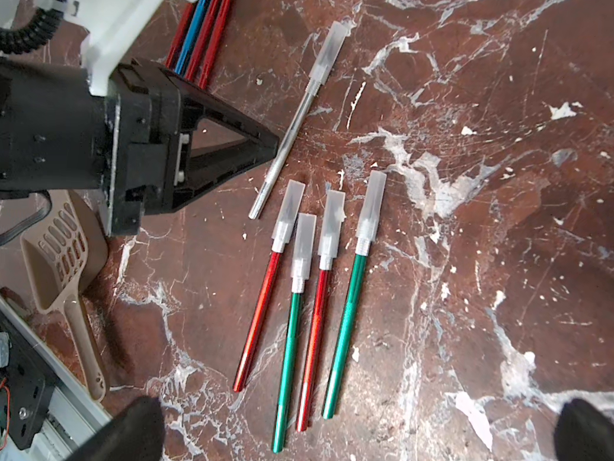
> What's the straight-line gap from fingertip to the translucent protective cap at column 335, row 199? I need it in cm. Just the number.
17.1
> How far does the brown slotted scoop at column 63, row 244 sit to either side of the jaws? I need it in cm.
29.6 to the left
> What's the approach-axis offset to the brown slotted scoop at column 63, row 244 from the fingertips? I need it in cm. Just the number.
27.0
